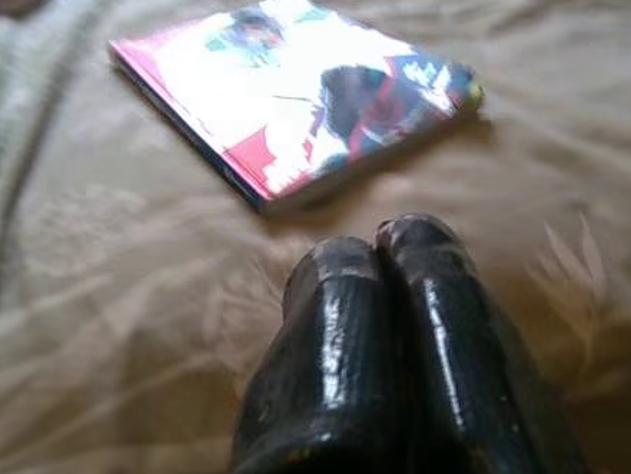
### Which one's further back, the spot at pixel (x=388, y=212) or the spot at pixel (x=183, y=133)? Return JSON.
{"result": "spot at pixel (x=183, y=133)"}

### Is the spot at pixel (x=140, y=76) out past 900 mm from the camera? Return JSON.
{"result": false}

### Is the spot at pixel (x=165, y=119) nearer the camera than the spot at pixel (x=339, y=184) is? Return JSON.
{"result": false}

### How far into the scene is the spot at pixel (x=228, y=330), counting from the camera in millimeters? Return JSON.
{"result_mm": 239}

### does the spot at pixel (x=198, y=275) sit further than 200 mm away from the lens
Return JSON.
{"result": true}

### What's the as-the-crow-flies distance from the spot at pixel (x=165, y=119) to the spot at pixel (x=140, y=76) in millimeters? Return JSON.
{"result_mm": 45}

